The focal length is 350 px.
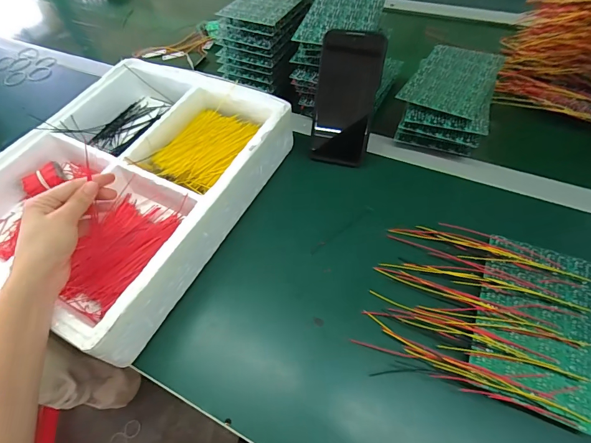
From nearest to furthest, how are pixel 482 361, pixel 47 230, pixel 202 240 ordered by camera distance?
pixel 47 230
pixel 482 361
pixel 202 240

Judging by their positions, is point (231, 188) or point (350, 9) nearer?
point (231, 188)

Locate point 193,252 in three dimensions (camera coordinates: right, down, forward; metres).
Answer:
(-0.117, 0.036, 0.389)

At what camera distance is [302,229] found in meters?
0.454

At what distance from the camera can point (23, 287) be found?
0.287 metres

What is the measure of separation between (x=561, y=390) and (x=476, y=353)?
0.235 ft

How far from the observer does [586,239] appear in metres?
0.435

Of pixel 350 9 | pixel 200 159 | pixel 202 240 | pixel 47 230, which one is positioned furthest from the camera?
pixel 350 9

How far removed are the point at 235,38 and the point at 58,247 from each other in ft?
1.327

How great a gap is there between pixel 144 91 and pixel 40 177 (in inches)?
9.06

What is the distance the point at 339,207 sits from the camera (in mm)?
470

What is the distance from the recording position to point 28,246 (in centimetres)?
29.6

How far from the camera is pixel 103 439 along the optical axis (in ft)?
3.135

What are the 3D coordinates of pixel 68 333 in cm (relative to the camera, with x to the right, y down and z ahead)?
(-21.0, 10.4, 30.9)

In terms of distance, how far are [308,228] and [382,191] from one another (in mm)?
123

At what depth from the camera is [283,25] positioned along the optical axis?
52.6 cm

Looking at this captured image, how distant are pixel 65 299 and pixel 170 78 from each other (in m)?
0.353

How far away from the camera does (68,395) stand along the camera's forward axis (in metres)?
0.631

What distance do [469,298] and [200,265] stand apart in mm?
305

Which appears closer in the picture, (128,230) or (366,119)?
(128,230)

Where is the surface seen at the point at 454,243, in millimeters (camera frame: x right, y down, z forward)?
(185, 26, 421)

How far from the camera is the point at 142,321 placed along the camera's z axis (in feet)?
1.155

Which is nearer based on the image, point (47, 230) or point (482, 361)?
point (47, 230)
